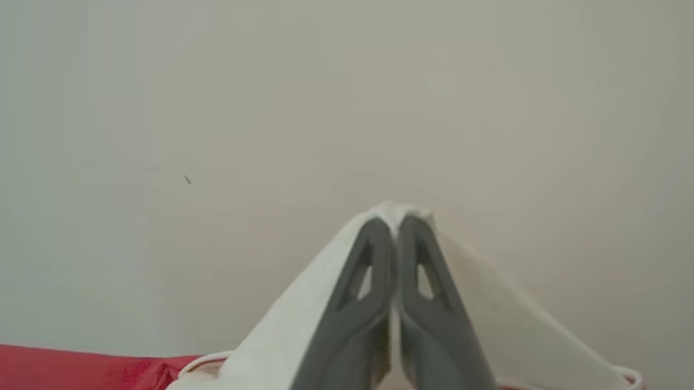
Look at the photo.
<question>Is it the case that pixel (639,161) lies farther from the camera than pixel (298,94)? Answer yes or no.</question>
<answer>no</answer>
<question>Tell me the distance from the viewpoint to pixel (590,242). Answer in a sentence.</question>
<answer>It's roughly 31.4 cm from the lens.</answer>
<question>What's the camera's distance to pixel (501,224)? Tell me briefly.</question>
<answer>Somewhere near 34.4 cm.</answer>
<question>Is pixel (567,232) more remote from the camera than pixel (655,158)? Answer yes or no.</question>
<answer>yes</answer>
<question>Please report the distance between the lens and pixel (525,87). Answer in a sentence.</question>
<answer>I'd say 29.7 cm.</answer>
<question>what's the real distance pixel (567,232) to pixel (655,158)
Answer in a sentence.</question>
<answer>It's about 7.3 cm.</answer>
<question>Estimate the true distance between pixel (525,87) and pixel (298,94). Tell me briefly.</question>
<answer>Estimated: 17.2 cm.</answer>
